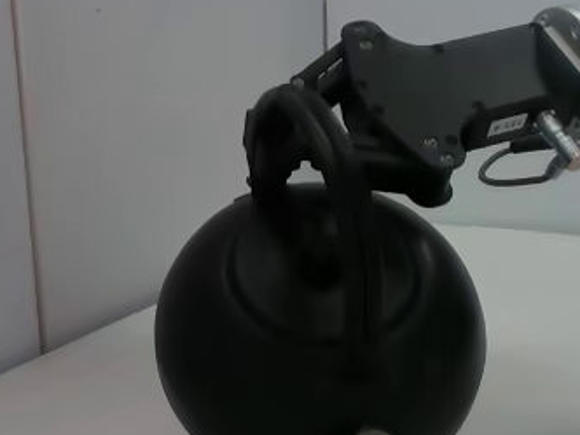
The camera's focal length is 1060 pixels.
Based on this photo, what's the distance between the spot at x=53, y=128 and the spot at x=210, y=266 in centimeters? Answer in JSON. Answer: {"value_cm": 30.6}
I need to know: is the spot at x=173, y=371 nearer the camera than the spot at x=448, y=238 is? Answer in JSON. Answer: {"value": true}
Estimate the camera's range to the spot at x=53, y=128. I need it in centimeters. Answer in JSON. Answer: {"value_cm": 65.9}
